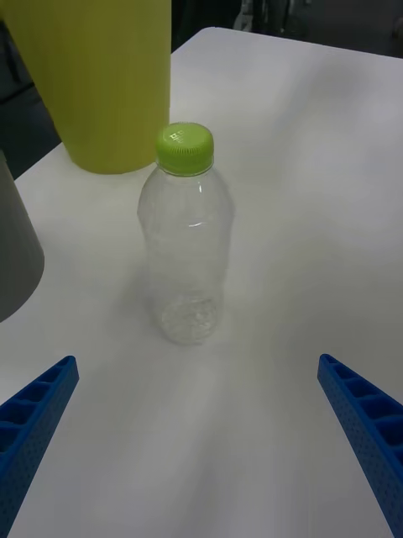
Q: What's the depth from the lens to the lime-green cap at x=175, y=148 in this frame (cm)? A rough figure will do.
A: 17
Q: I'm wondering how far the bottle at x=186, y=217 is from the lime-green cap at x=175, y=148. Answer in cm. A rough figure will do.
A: 4
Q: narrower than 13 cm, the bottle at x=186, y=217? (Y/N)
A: Y
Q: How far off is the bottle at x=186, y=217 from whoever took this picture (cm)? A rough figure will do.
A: 19
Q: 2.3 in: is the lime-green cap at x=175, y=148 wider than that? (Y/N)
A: N
